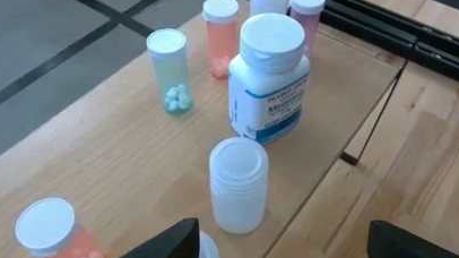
One person says the pink vial located at (x=50, y=233) is left of the white bottle located at (x=271, y=65) in the camera view; another says right. Which word did the mistaken person use: right or left? Return JSON.
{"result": "right"}
If you stood behind the lens, would the white bottle located at (x=271, y=65) be on your right compared to the pink vial located at (x=50, y=233)? Return JSON.
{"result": "yes"}
Rotate this image 180 degrees: would the pink vial located at (x=50, y=233) then appear lower than the white bottle located at (x=271, y=65)? Return JSON.
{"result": "no"}
